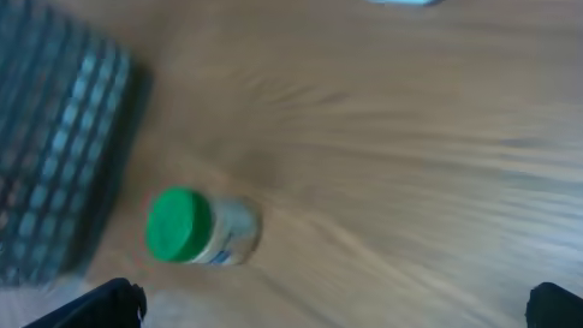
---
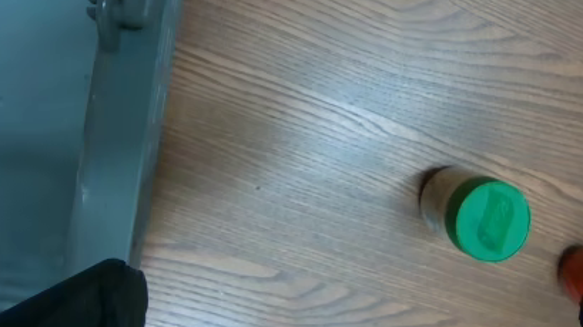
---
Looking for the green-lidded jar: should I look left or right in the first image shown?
left

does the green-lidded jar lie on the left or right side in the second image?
right

